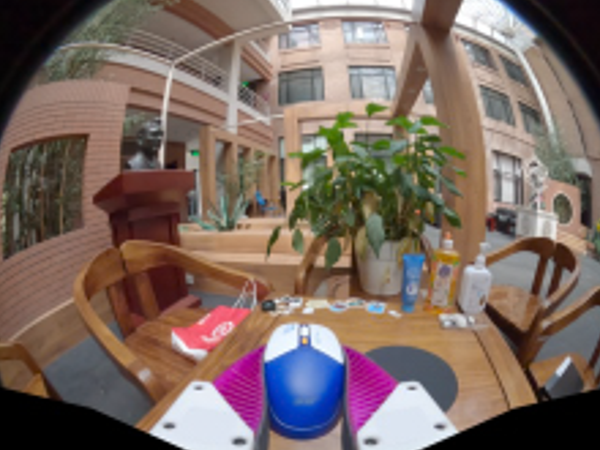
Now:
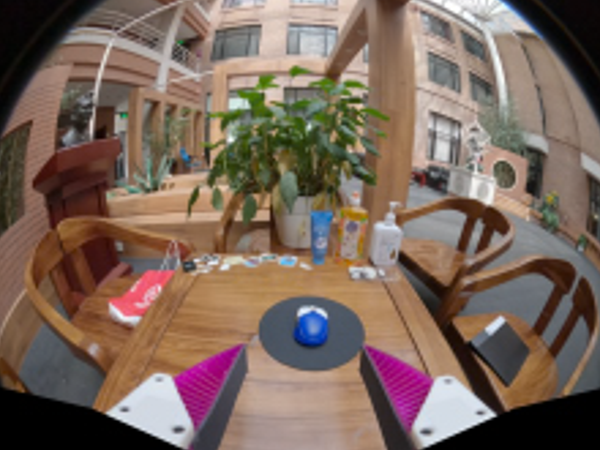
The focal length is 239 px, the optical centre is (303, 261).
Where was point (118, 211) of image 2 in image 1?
[191, 245]
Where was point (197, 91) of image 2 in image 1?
[269, 135]
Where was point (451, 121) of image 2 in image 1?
[512, 158]
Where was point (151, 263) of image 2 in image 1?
[224, 299]
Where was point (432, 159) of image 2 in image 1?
[499, 201]
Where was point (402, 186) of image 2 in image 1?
[479, 230]
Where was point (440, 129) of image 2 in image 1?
[504, 168]
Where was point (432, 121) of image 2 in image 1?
[495, 160]
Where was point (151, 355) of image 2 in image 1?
hidden
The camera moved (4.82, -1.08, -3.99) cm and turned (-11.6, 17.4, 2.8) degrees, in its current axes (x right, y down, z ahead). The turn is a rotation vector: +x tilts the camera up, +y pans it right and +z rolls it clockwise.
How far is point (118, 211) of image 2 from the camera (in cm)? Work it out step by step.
In image 1: (191, 245)
Lens distortion: too large to triangulate
Depth ≈ 199.7 cm
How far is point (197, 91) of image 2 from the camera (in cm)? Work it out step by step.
In image 1: (269, 135)
Lens distortion: too large to triangulate
Depth ≈ 533.4 cm
